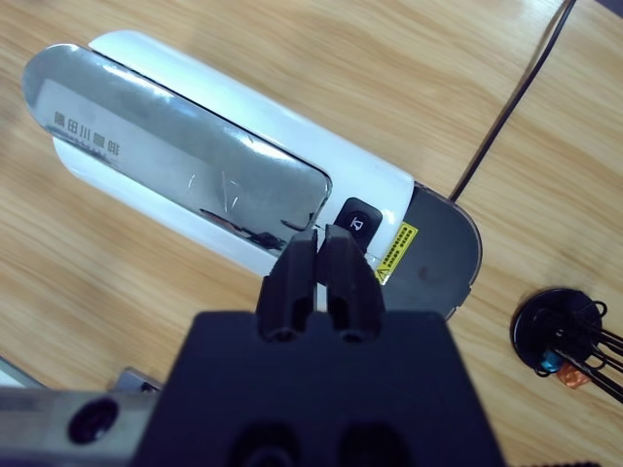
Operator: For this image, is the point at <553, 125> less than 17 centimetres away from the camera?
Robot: No
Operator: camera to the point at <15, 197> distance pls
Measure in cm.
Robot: Approximately 38.9 centimetres
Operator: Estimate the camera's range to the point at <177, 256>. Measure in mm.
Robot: Approximately 384 millimetres
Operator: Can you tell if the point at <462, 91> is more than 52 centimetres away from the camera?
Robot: No
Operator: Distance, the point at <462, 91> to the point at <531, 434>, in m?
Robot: Approximately 0.453 metres
